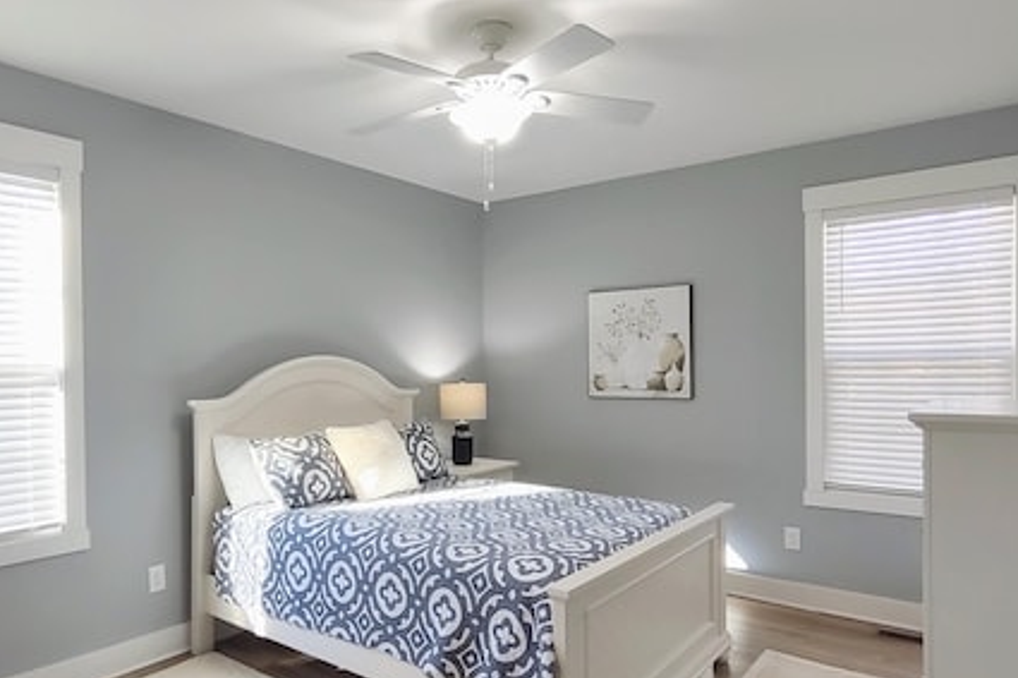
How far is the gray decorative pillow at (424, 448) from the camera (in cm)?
412.5
